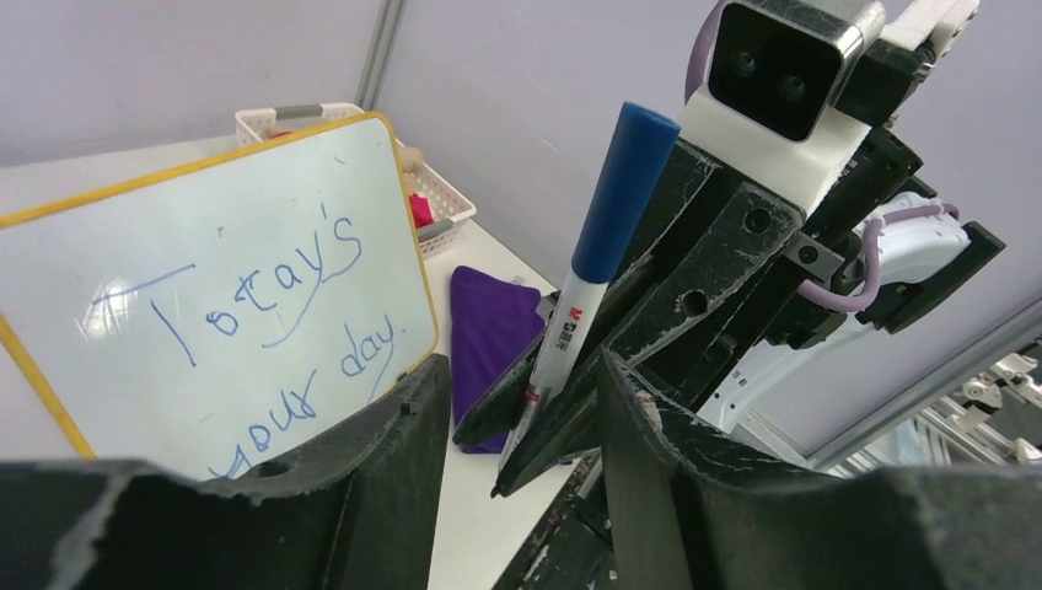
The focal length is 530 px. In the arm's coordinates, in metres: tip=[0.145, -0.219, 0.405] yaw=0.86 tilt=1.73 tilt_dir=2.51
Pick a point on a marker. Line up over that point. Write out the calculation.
Marker: pixel (645, 134)
Going straight down, the gripper lands at: (522, 362)
Gap right in the picture ~ -0.008 m, after correcting for the viewing angle (in raw pixels, the point is right of the landing spot)
Gap up in the picture ~ -0.007 m, after correcting for the viewing angle (in raw pixels, the point is above the landing spot)
Picture right, in the arm's axes = (cos(yaw), sin(yaw)) = (cos(0.86), sin(0.86)) = (0.652, 0.758)
Picture up, in the arm's axes = (-sin(yaw), cos(yaw)) = (-0.758, 0.652)
Move = gap right * picture right + gap up * picture up = -0.008 * (0.652, 0.758) + (-0.007) * (-0.758, 0.652) = (0.000, -0.011) m
Target = tip + move = (0.145, -0.219) + (0.000, -0.011) = (0.145, -0.230) m
Distance to move = sqrt(0.000**2 + (-0.011)**2) = 0.011 m
Lined up before the move (within 0.02 m)? 0.011 < 0.02, so yes
